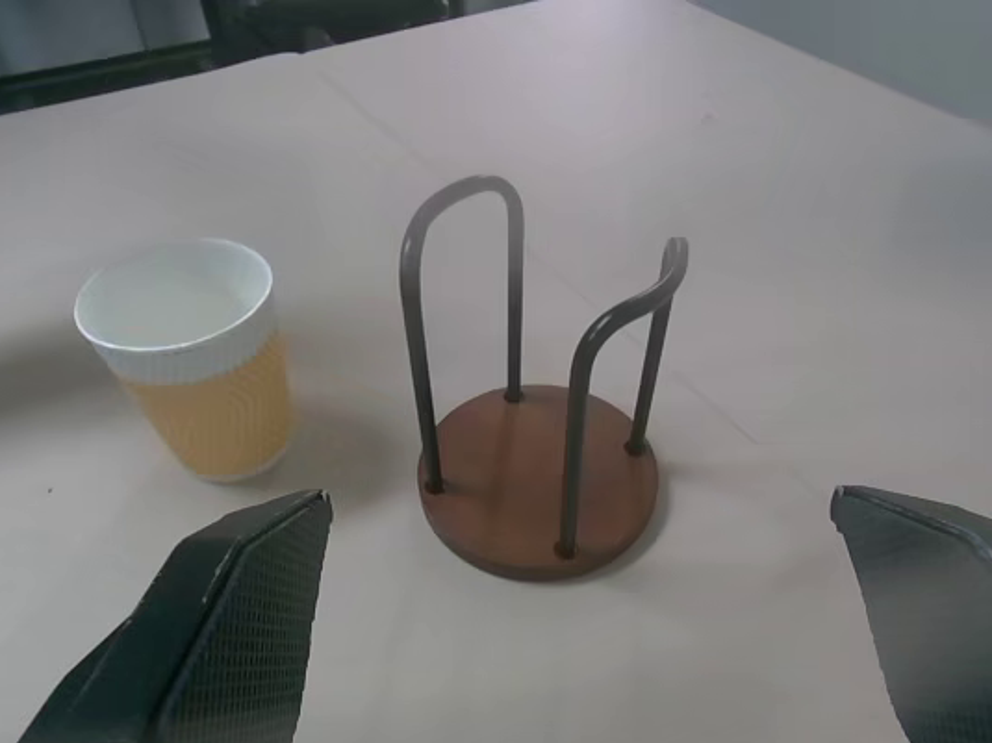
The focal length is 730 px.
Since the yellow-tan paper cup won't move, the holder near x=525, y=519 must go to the left in the image to meet it.
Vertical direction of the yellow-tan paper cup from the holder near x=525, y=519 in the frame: up
